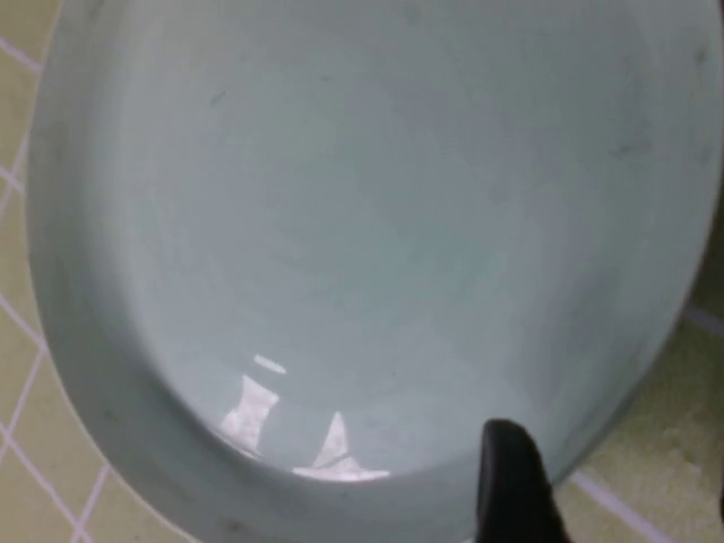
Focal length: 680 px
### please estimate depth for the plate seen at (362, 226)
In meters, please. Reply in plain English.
Roughly 0.164 m.

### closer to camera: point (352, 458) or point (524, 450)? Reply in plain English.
point (524, 450)

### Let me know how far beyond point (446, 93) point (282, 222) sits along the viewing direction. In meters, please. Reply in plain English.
Close to 0.025 m.

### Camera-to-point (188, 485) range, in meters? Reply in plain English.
Somewhere near 0.187 m.

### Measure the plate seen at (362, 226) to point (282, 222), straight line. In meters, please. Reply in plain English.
0.025 m or so.

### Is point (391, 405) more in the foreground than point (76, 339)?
Yes

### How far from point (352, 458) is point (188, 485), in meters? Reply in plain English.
Estimated: 0.051 m.

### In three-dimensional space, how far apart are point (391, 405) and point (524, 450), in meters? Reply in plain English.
0.060 m or so.

